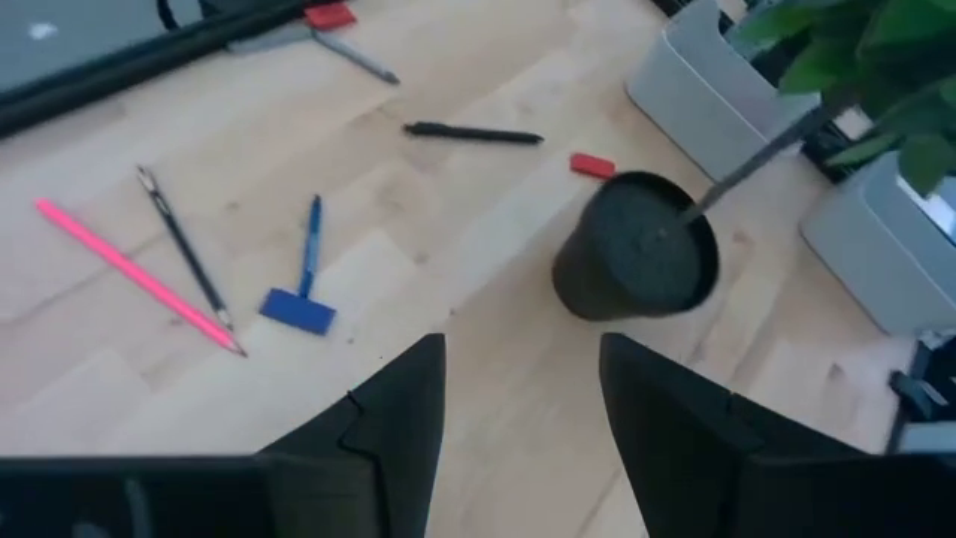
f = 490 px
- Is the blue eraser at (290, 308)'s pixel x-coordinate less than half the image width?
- yes
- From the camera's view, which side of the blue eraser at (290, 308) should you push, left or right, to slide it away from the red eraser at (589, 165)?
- right
